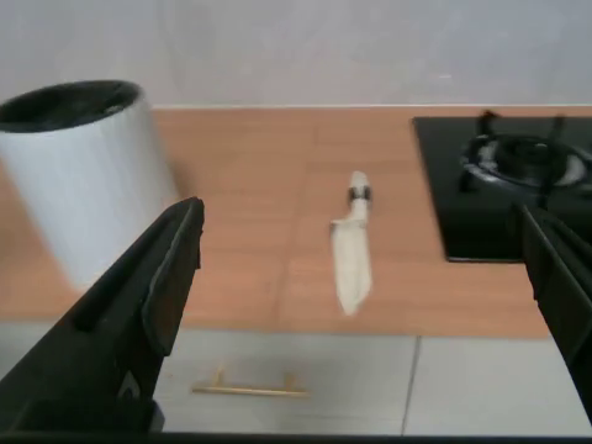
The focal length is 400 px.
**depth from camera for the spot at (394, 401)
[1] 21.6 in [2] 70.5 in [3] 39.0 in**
1

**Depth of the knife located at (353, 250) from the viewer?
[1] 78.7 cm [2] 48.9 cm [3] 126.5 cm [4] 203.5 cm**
2

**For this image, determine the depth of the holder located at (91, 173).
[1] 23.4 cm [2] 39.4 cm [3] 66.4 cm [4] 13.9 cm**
2

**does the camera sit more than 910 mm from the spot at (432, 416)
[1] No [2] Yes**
1

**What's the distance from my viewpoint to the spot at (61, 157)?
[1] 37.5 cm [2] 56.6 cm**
1

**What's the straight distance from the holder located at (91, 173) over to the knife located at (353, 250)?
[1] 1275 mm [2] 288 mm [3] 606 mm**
2

